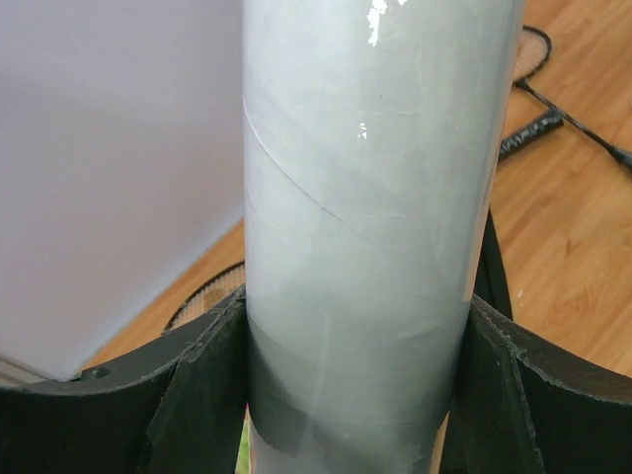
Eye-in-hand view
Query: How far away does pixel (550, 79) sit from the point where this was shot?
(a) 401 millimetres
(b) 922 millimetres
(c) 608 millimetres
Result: (c) 608 millimetres
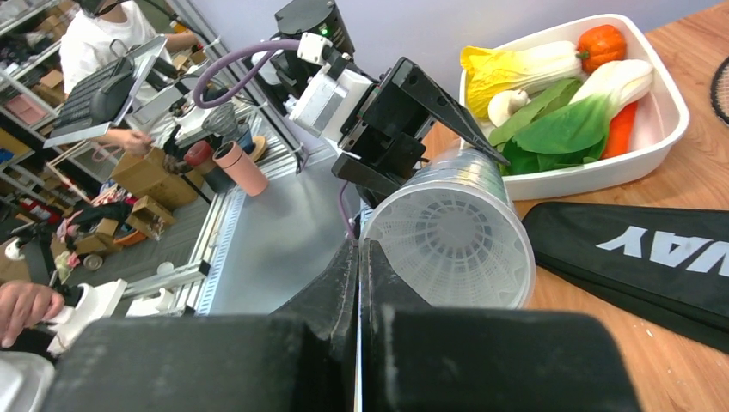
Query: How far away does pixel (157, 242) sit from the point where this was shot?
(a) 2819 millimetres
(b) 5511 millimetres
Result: (a) 2819 millimetres
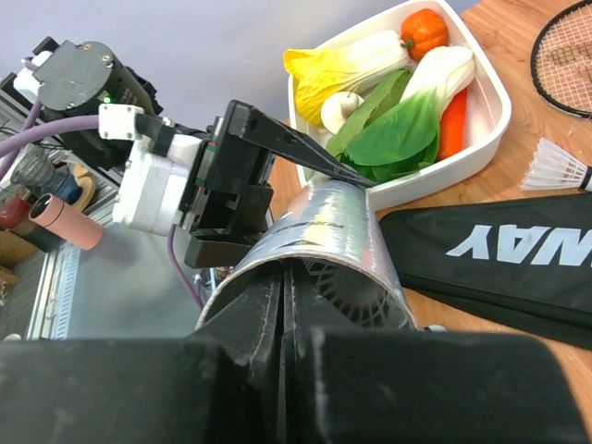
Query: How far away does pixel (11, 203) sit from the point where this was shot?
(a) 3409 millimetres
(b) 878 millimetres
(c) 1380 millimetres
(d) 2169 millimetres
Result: (b) 878 millimetres
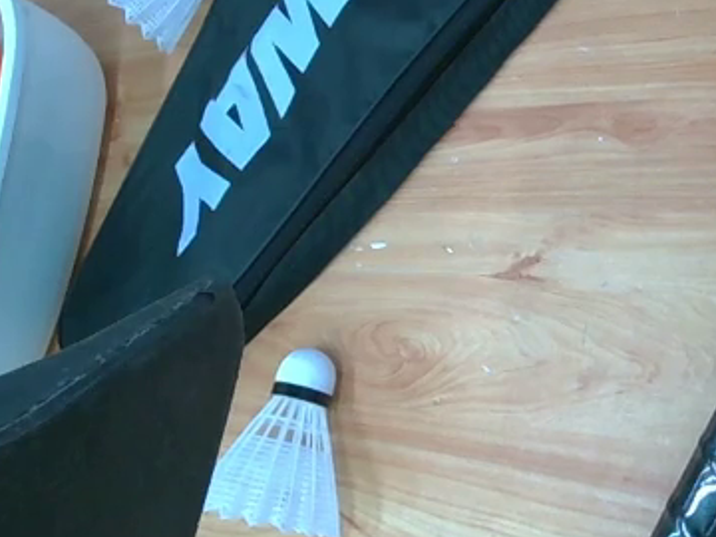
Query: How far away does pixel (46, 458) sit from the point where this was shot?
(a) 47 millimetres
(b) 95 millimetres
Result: (b) 95 millimetres
